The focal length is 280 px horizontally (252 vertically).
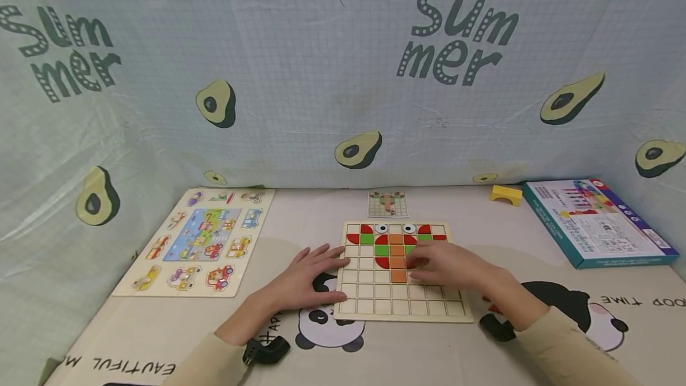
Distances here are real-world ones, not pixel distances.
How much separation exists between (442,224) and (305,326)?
336 mm

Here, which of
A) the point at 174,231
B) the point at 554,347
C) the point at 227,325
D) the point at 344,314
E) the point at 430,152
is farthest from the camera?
the point at 174,231

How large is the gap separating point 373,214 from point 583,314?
0.40 meters

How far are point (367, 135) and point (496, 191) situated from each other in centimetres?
33.2

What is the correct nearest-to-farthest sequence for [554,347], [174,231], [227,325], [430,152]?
[554,347], [227,325], [430,152], [174,231]

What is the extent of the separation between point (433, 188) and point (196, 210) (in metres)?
0.55

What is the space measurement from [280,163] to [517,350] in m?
0.53

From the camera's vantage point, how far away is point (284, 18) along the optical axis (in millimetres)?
404

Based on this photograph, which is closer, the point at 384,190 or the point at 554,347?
the point at 554,347

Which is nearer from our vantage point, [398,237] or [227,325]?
[227,325]

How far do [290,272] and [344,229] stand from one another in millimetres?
156

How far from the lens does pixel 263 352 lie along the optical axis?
40.6cm

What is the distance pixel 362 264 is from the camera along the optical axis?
0.53 m

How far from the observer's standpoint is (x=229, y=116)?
52.6cm

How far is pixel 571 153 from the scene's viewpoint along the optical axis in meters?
0.55

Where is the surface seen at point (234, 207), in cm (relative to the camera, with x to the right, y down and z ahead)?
(-24.4, 3.7, 65.6)

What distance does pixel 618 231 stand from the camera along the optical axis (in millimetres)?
507

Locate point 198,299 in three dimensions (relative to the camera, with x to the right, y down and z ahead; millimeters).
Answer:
(-245, 201, 499)

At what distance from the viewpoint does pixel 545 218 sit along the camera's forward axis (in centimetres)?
56.1

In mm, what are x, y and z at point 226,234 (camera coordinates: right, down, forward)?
(-239, 95, 600)

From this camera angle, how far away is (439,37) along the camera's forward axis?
0.41 metres

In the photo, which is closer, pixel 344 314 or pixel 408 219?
pixel 344 314

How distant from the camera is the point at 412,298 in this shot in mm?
474
